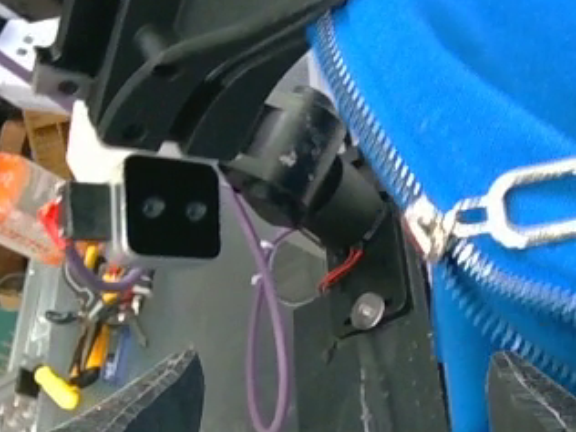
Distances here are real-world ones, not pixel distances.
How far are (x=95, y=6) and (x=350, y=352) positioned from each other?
0.35 m

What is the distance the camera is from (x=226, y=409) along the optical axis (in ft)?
1.96

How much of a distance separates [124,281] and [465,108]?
25.93 inches

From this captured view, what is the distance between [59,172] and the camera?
7.716 ft

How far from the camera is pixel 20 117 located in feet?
8.23

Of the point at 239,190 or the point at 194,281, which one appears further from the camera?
the point at 194,281

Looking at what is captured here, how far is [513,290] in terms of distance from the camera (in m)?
0.13

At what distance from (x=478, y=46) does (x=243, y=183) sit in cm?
34.1

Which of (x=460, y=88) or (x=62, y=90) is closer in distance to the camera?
(x=460, y=88)

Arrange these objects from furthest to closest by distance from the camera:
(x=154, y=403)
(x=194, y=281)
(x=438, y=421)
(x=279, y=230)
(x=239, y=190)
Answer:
(x=194, y=281) > (x=279, y=230) > (x=239, y=190) > (x=438, y=421) > (x=154, y=403)

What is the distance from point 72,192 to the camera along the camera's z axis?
0.28 meters

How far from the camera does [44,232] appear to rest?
84.0 centimetres

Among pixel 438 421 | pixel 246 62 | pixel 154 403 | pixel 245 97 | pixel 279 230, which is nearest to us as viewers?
pixel 154 403

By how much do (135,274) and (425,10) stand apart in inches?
25.21

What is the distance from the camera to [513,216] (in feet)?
0.44

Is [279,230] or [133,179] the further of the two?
[279,230]

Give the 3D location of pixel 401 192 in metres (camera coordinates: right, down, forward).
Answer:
(0.024, -0.005, 0.147)

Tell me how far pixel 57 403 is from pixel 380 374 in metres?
0.42

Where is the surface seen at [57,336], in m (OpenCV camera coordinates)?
(-0.266, 0.141, 0.855)

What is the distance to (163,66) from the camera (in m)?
0.23

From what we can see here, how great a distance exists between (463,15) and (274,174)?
319 mm

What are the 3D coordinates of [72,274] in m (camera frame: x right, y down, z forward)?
(-0.232, 0.065, 0.803)

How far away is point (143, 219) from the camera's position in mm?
284
